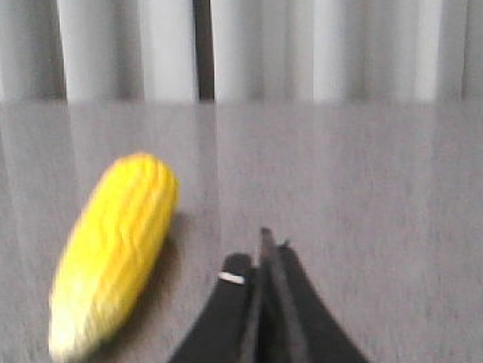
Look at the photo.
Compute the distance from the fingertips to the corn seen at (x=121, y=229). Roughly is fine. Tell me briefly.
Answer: 260 mm.
